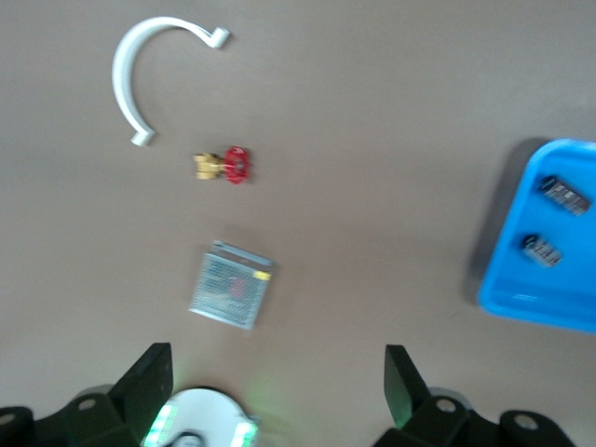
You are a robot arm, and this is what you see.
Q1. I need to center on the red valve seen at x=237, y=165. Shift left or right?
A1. left

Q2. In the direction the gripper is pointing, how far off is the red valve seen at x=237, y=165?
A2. 33 cm

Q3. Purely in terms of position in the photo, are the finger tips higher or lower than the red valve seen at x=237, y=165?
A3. lower

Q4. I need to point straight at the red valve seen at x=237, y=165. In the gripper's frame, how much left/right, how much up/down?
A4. 8 cm to the left; 12 cm up

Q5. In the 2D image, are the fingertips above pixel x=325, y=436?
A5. yes

